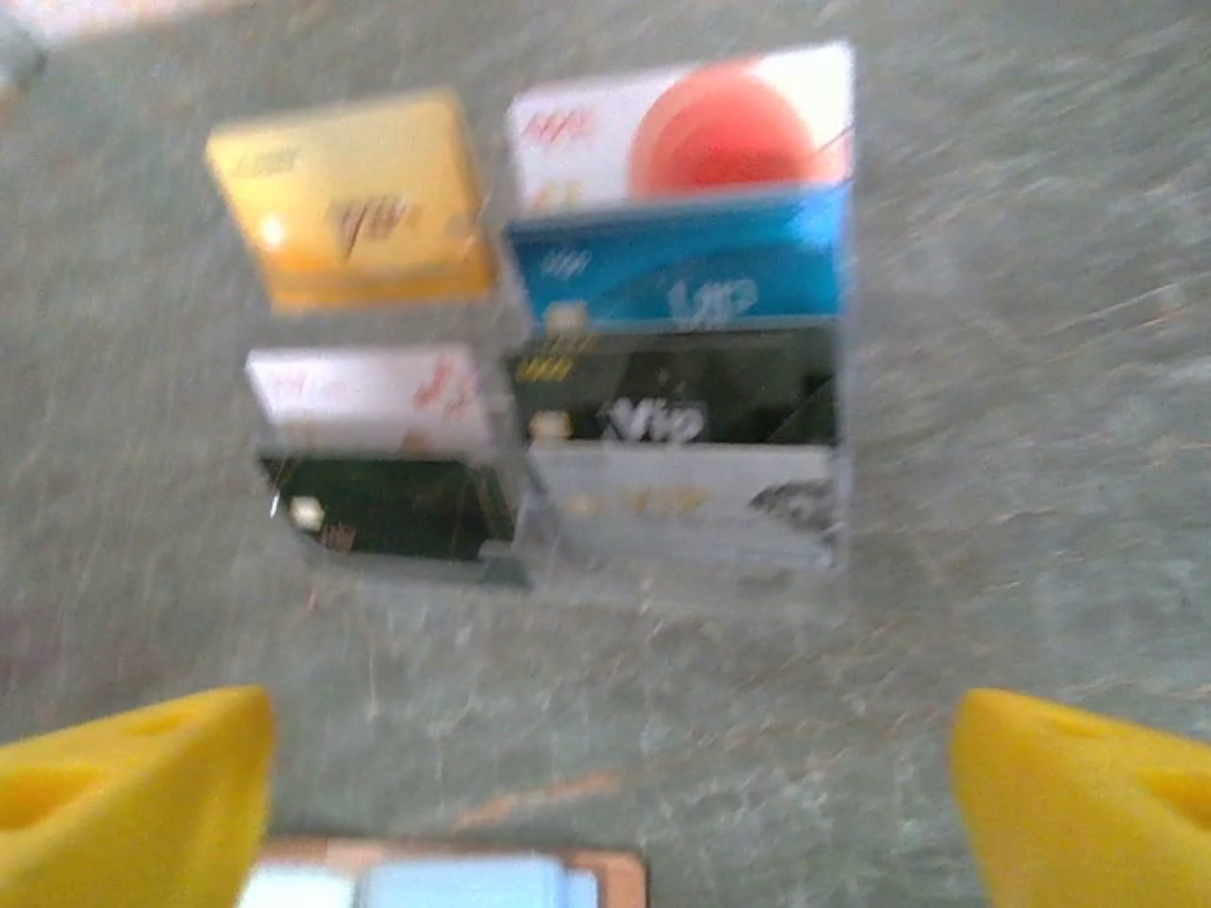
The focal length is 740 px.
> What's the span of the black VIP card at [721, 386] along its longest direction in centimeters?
9.2 centimetres
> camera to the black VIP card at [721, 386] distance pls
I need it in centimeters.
20.1 centimetres
